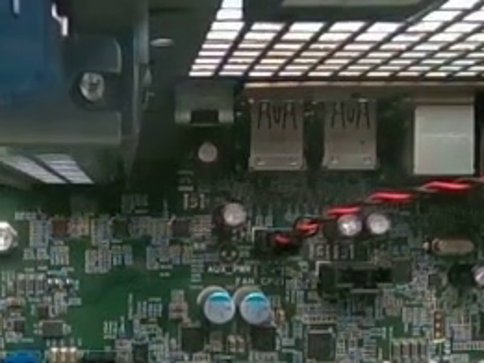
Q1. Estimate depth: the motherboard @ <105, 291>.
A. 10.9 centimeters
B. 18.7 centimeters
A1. B

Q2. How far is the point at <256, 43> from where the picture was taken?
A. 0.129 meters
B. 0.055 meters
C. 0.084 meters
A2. A

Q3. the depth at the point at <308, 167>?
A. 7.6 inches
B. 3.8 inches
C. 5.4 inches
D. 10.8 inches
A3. A

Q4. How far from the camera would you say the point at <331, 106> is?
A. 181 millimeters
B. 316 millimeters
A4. A

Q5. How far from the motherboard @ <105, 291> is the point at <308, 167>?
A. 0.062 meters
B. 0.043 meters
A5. A

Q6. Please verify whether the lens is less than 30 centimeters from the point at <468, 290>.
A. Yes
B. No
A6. A

